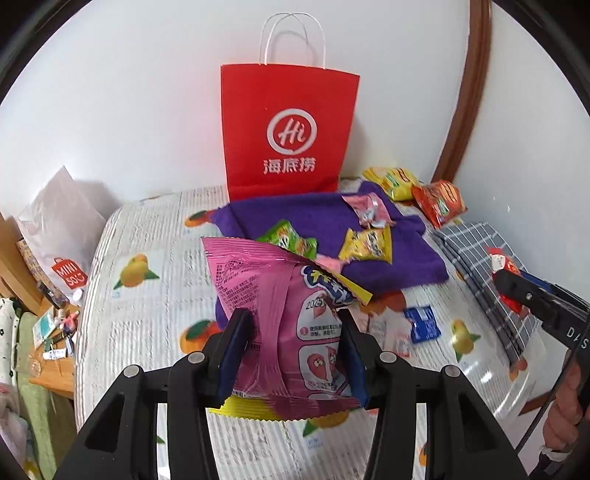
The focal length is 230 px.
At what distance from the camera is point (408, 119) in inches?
18.87

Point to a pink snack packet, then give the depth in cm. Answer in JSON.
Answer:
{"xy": [280, 314], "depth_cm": 10.2}

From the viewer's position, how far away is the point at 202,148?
415 mm

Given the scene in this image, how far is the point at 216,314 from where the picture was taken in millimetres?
259

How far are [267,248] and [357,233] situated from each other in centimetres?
26.6

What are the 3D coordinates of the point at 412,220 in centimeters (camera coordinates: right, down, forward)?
(23.7, -7.0, 39.2)

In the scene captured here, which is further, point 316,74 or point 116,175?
point 116,175

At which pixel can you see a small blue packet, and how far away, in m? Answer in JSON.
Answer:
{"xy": [420, 325], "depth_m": 0.276}

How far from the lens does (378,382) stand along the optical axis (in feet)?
0.220

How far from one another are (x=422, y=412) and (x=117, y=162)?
69.7cm

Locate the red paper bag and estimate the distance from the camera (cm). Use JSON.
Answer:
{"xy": [290, 129], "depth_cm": 32.9}

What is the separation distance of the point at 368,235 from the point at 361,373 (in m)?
0.291

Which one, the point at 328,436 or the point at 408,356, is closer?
the point at 328,436

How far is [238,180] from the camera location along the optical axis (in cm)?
38.5

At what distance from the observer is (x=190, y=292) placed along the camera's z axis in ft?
0.976

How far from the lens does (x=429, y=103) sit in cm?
44.8

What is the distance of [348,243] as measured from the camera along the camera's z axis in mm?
359

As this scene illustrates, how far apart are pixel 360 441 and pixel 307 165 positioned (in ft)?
1.415

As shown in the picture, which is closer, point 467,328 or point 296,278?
point 296,278

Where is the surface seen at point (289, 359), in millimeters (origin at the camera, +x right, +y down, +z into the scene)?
(-1, 46, 95)
